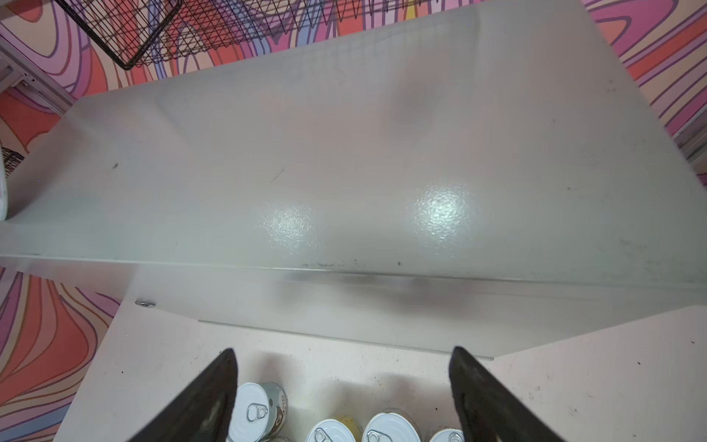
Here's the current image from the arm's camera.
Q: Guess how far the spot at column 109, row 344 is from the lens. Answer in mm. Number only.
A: 559
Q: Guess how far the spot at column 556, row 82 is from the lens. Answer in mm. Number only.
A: 136
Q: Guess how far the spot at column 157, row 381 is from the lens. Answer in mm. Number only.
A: 487
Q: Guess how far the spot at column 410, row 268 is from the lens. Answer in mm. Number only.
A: 110
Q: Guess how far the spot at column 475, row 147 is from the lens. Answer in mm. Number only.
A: 131
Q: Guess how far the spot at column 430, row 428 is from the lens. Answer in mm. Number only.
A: 349
